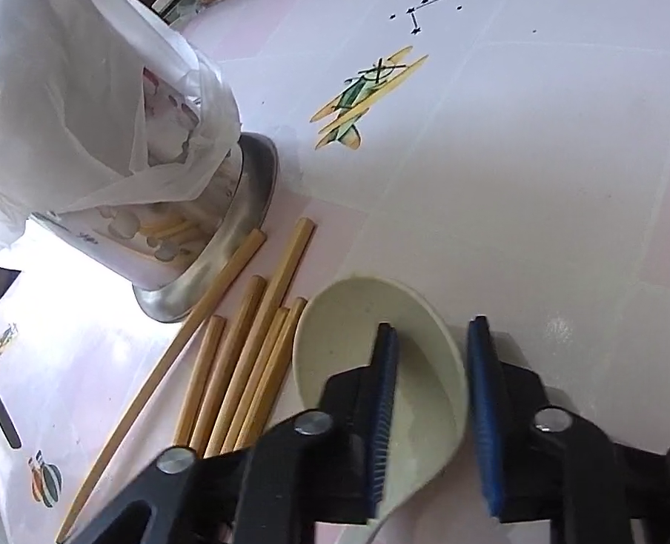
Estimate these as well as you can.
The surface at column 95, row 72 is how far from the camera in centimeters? 14.3
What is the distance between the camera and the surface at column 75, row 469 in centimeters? 23.5
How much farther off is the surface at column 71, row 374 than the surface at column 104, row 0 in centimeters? 13.8
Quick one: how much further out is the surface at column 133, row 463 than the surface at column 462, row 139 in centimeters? 3.7
